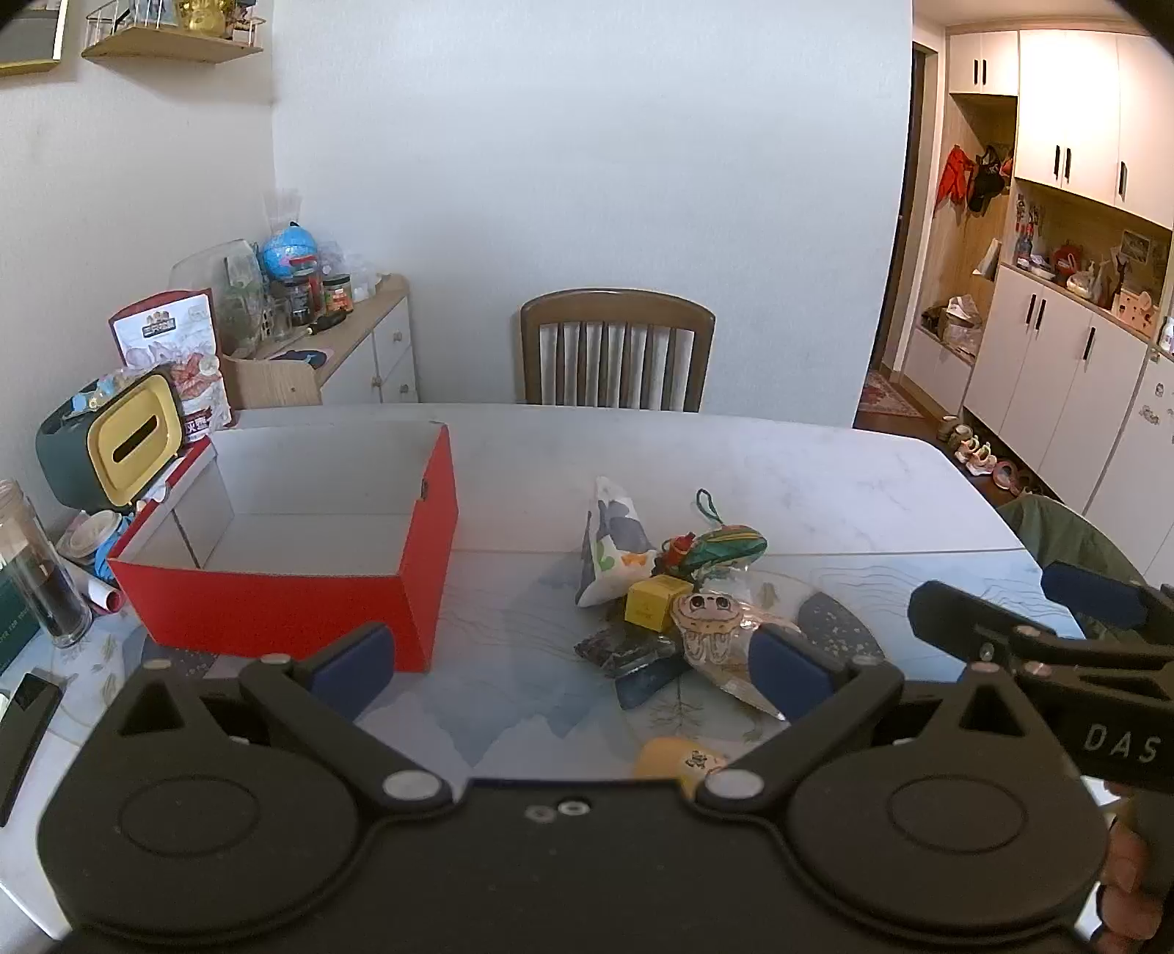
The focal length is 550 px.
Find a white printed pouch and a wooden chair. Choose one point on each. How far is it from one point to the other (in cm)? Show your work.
White printed pouch: at (608, 543), depth ≈ 43.2 cm
Wooden chair: at (616, 344), depth ≈ 131.3 cm
Difference across the image ≈ 42.6 cm
Depth difference = 131.3 − 43.2 = 88.1 cm
Straight-line distance = √(difference across the image² + depth difference²) = √(42.6² + 88.1²) = 97.9 cm
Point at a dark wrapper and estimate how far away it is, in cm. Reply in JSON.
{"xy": [624, 649], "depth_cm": 40.5}
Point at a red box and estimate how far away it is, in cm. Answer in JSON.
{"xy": [293, 601], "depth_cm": 35.2}
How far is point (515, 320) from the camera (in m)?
1.35
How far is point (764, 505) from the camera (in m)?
0.60
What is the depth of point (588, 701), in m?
0.40
